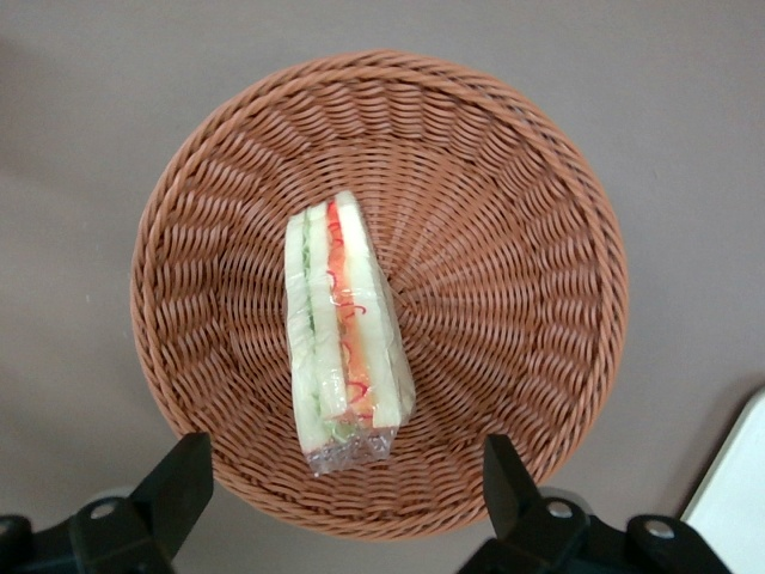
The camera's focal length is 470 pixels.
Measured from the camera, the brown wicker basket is 31 cm away.
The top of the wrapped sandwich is 13 cm above the work surface.
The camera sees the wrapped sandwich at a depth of 21 cm.
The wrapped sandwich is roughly 6 cm across.
